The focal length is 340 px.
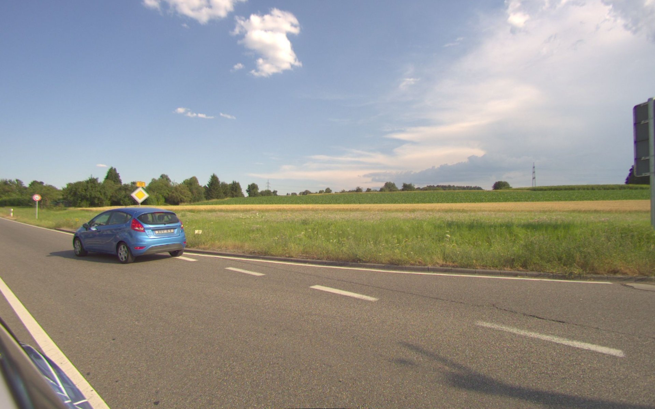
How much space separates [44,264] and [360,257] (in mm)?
8170

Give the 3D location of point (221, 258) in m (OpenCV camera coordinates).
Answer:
(-2.95, 1.57, 9.92)

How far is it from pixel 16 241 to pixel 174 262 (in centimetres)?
1142

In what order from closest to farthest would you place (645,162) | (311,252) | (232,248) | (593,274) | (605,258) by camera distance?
(593,274) → (605,258) → (311,252) → (232,248) → (645,162)

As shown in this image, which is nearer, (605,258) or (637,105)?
(605,258)

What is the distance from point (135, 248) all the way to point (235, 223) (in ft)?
40.1

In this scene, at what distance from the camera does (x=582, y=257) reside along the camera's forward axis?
25.9 feet

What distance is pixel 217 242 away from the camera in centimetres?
1202

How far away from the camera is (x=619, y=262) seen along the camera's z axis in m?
7.22

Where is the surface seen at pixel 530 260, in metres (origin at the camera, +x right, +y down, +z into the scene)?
(4.73, 1.27, 7.75)

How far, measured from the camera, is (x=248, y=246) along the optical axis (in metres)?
11.9

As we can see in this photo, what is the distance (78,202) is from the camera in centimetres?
7249

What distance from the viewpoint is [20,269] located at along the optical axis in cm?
810

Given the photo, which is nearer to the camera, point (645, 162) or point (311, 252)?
point (311, 252)

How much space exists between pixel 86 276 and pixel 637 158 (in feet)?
56.6

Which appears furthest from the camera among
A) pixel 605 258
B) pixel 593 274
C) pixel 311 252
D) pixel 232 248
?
pixel 232 248

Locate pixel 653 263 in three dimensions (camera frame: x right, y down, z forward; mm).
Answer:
(6799, 1194, 6990)

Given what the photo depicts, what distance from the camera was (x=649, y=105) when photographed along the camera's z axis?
11.8 m

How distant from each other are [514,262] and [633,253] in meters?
2.12

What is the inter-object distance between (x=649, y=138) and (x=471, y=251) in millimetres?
8977

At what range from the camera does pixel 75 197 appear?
7336cm

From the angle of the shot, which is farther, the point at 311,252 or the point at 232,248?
the point at 232,248

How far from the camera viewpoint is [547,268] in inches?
294
